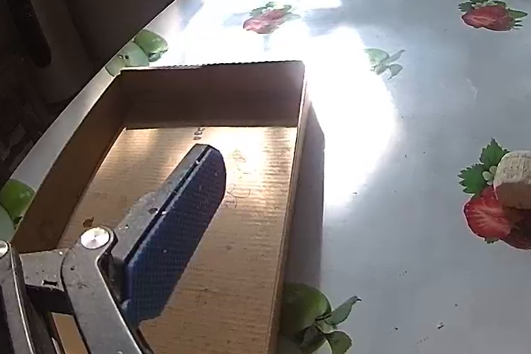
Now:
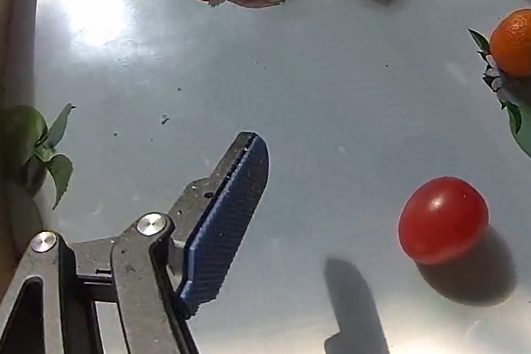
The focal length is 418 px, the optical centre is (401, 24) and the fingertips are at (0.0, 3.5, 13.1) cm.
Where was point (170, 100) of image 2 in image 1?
[446, 311]
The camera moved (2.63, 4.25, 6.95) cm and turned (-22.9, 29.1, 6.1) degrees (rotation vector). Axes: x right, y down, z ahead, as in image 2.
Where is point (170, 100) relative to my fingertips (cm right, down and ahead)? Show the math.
In image 1: (446, 311)
Lens distortion: too large to triangulate
Depth by eye ≈ 15.3 cm
Right of the camera ≈ -9.7 cm
Down from the camera ≈ 3.1 cm
From the fingertips = (right, down, depth) - fingertips = (-9.7, 3.1, 15.3) - (0.0, 3.5, 13.1) = (-9.7, -0.4, 2.2) cm
Is that point where the fingertips would close? no
